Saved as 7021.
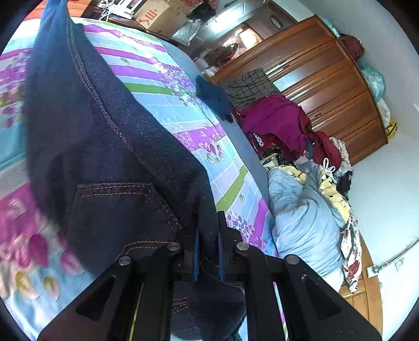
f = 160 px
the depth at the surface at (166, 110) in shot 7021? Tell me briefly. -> It's about 47.5 cm away.
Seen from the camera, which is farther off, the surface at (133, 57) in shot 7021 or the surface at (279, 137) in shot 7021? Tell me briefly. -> It's the surface at (279, 137) in shot 7021.
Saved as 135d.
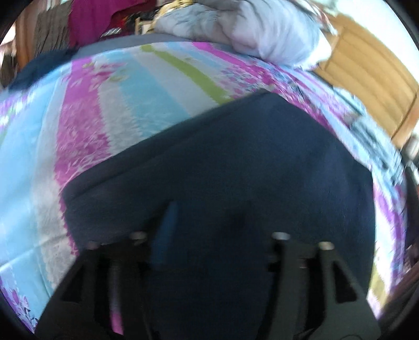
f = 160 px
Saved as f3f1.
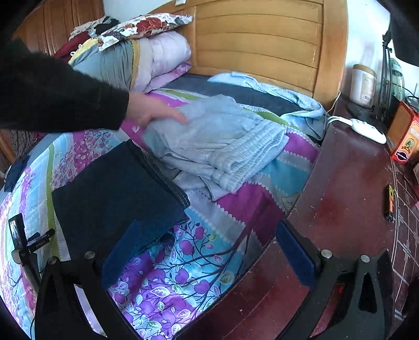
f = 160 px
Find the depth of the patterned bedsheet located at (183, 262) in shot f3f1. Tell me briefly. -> Maybe 22.5 cm.
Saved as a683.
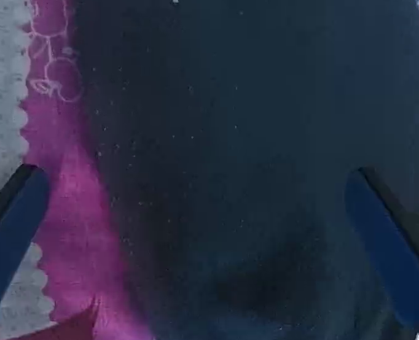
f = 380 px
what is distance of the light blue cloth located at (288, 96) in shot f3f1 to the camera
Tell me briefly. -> About 49.1 cm from the camera.
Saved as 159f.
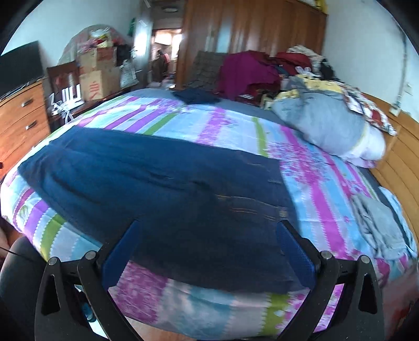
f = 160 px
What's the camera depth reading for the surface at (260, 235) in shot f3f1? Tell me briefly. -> Depth: 23.5 cm.
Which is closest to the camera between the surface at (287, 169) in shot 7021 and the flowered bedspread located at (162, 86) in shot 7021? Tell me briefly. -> The flowered bedspread located at (162, 86) in shot 7021, by the look of it.
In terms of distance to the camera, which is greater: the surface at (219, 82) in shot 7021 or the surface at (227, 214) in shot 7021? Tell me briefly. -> Farther: the surface at (219, 82) in shot 7021
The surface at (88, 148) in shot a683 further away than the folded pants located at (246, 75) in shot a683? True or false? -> false
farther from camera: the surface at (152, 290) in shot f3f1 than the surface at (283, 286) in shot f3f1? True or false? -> true
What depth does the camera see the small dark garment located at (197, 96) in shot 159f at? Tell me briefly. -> About 99.8 cm from the camera.
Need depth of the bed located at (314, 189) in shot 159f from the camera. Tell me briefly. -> Looks like 47.5 cm.
